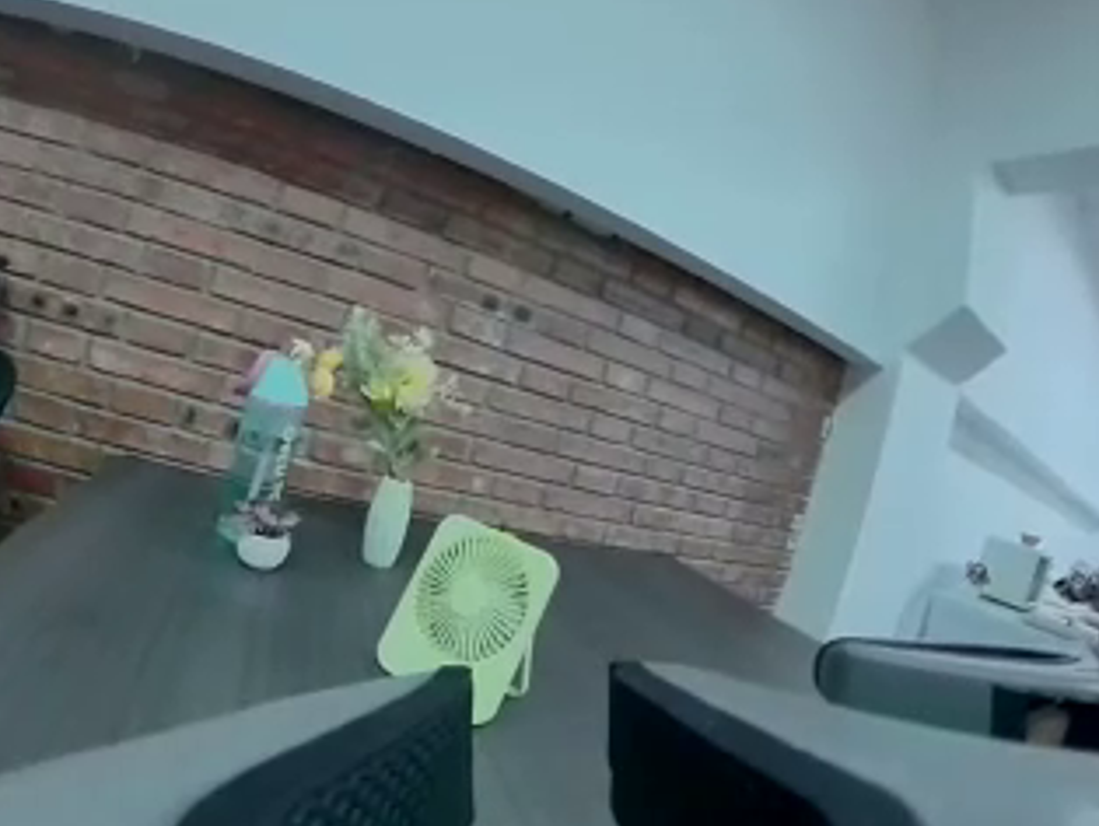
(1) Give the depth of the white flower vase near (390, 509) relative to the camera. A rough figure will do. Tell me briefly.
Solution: Maybe 705 millimetres.
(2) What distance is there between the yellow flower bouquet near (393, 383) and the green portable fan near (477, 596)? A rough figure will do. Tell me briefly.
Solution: approx 344 millimetres
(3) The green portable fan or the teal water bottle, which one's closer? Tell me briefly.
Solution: Pretty sure it's the green portable fan.
